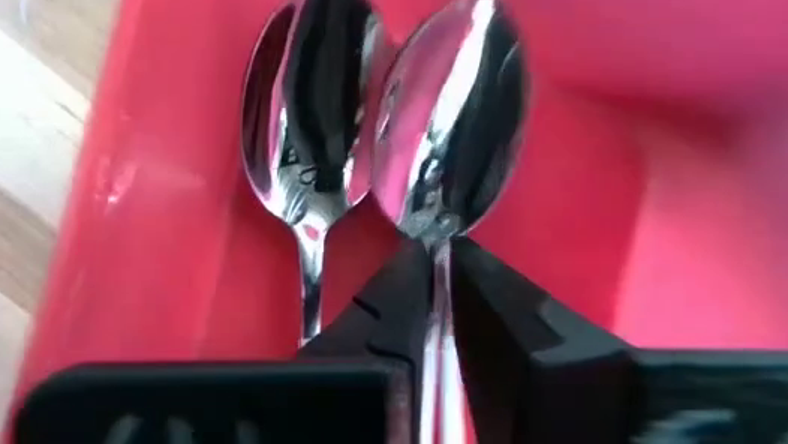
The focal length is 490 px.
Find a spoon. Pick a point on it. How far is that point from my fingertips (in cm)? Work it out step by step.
Where the fingertips would meet: at (440, 257), depth ≈ 10.9 cm
Spoon: at (321, 51), depth ≈ 10.5 cm
Ahead = object depth - fingertip depth = 10.5 - 10.9 = -0.4 cm
Right of the fingertips ≈ -2.6 cm
Down from the fingertips ≈ -4.5 cm
Distance = sqrt(ahead^2 + right^2 + down^2) = sqrt((-0.4)^2 + (-2.6)^2 + (-4.5)^2) = 5.2 cm
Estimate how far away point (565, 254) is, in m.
0.135
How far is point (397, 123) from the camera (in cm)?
10.3
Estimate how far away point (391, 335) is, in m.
0.063
